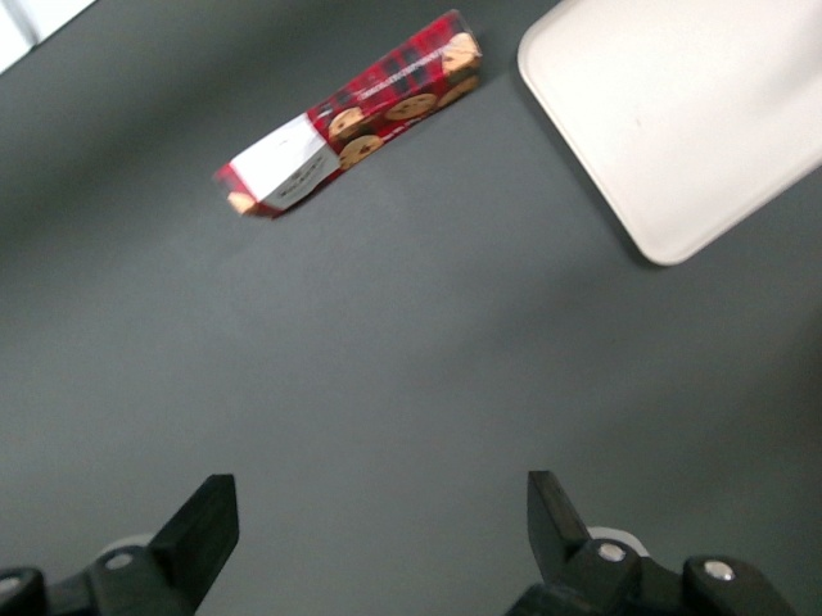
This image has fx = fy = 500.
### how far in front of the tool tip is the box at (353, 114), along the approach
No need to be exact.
26 cm

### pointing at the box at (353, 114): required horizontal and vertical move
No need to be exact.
3 cm to the left; 17 cm up

